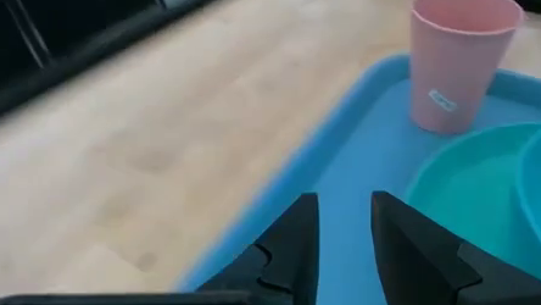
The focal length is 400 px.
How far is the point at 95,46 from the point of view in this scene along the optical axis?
49.2 centimetres

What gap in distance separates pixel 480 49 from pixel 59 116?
397mm

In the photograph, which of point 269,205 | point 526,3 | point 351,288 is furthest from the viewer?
point 526,3

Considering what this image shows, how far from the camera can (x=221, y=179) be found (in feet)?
1.10

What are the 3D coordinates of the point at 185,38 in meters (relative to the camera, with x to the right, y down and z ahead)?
(-0.109, -0.149, 0.519)

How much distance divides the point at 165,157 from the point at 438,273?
32.0 cm

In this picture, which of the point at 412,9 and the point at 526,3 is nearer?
the point at 412,9

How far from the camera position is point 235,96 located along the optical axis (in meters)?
0.42

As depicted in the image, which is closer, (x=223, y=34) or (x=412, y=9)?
(x=412, y=9)

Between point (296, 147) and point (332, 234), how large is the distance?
9.8 cm

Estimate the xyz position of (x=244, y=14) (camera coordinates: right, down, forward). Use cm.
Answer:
(-3.6, -19.7, 55.8)

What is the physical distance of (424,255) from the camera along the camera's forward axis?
6.8 centimetres

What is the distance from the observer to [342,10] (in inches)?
21.45

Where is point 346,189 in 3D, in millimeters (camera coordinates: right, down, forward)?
(61, 29, 309)

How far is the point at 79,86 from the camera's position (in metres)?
0.46

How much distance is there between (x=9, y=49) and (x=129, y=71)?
1.98 metres

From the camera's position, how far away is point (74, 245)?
30.2 cm

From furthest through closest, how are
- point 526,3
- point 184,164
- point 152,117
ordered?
1. point 526,3
2. point 152,117
3. point 184,164

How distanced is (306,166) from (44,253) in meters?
0.20

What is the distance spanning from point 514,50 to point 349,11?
22.0 centimetres

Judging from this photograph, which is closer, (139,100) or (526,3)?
(139,100)

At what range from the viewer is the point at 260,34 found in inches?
20.05

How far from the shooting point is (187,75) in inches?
17.91
